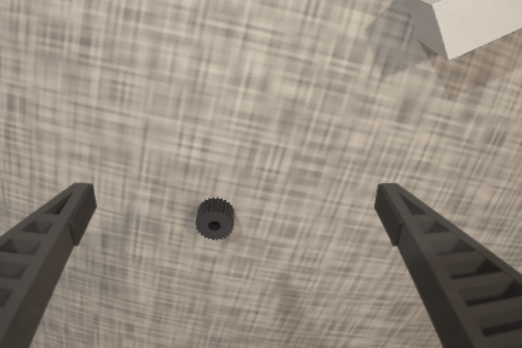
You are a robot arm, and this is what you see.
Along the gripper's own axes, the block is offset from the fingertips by 13.7 cm to the right, 4.7 cm up and 11.2 cm forward.
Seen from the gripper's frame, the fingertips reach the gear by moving 1.3 cm to the left, 11.0 cm down and 15.2 cm forward.
